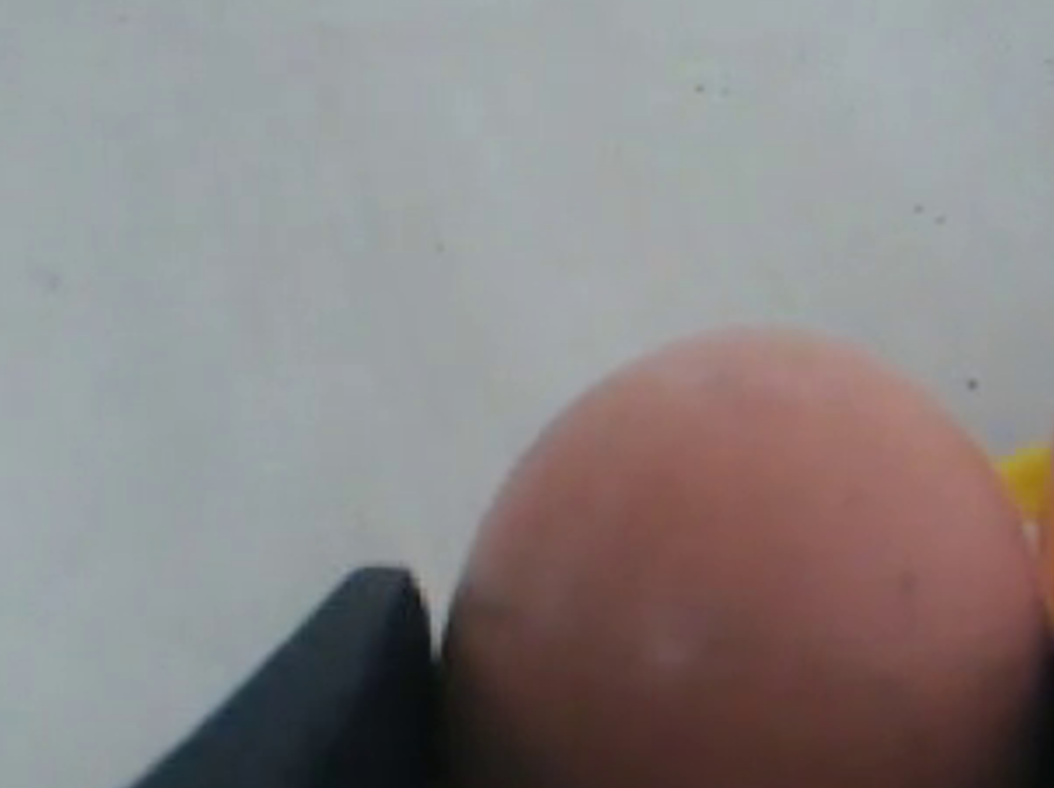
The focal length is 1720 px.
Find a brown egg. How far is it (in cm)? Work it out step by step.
Location: (751, 621)
Edges: (442, 707), (1045, 707)
Span in the image = 1045 - 442 = 603 px
True span ≈ 3.8 cm
Depth = focal length · true span / span in the image = 1720 · 3.8 / 603 = 10.8 cm
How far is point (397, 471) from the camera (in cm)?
21.1
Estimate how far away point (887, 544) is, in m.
0.103
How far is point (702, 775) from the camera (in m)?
0.099
